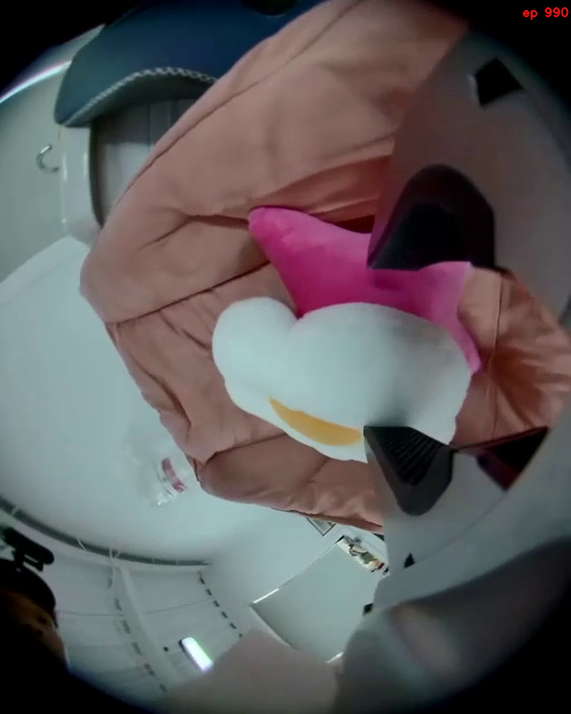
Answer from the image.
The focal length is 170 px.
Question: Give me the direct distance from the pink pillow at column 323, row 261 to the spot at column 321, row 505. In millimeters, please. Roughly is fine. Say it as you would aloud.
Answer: Four hundred four millimetres.

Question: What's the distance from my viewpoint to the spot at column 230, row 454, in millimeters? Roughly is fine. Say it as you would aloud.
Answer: Three hundred sixty-one millimetres.

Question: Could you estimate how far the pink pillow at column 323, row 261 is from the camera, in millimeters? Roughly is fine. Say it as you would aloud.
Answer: One hundred thirty-five millimetres.

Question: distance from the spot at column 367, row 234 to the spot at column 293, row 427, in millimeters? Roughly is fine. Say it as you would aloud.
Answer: Two hundred fifty-four millimetres.

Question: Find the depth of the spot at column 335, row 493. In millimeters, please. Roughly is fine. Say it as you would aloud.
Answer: Two hundred fifty-eight millimetres.

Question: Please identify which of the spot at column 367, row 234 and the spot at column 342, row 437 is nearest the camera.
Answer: The spot at column 367, row 234.

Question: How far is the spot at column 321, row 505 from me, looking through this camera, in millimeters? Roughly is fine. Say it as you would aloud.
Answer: Two hundred sixty-three millimetres.

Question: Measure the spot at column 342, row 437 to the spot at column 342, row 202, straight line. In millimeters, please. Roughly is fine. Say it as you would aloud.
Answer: Two hundred seventy millimetres.

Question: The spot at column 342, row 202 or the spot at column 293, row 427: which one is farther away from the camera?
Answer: The spot at column 293, row 427.

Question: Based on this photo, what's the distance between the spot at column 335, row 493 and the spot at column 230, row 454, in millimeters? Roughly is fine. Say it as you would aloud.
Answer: Two hundred fifty millimetres.

